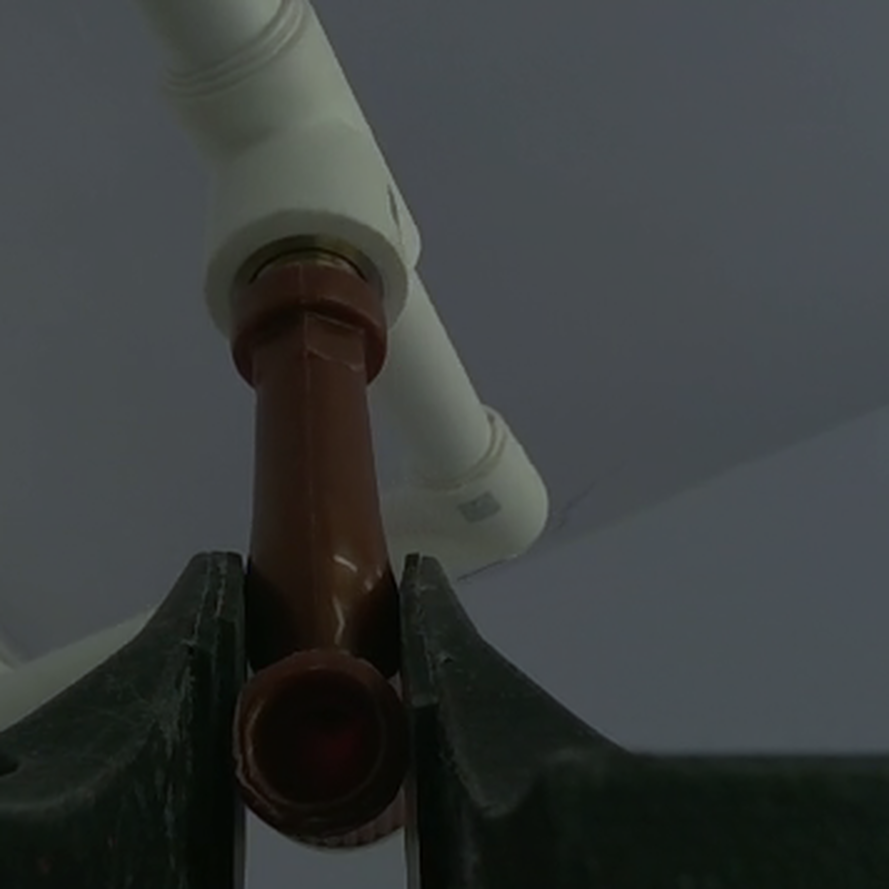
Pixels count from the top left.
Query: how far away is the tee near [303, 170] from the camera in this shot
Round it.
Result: roughly 0.17 m
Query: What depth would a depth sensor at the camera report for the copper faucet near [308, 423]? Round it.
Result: roughly 0.15 m
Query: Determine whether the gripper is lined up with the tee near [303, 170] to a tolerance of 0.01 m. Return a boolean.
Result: false
